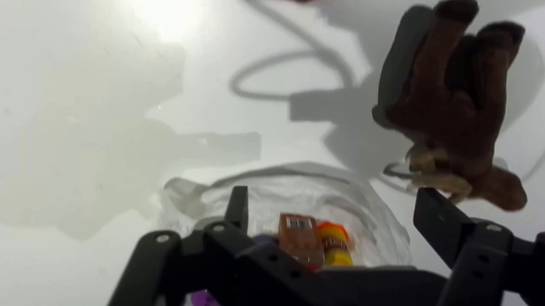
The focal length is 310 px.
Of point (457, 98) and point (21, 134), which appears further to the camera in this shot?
point (21, 134)

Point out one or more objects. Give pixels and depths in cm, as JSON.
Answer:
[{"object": "tipped tub", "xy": [334, 242], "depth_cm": 39.2}]

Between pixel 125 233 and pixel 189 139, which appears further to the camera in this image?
pixel 125 233

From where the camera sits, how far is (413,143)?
366mm

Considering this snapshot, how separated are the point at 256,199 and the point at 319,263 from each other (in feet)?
0.305

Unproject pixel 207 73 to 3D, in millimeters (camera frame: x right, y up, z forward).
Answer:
(-67, 83, 318)

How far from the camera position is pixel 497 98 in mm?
284

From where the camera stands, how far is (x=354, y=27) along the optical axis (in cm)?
30.6

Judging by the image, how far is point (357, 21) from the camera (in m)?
0.304

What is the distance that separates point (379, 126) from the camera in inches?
13.92

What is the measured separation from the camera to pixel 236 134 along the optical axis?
13.70 inches

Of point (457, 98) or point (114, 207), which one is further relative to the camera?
point (114, 207)

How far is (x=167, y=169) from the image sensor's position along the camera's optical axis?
1.187 feet

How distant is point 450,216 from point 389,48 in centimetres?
23.5

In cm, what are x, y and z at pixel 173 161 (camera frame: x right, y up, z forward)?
(-11.5, -0.7, 35.7)

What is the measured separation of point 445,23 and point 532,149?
0.738ft

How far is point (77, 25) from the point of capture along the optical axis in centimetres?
29.2

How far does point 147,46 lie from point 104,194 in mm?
184
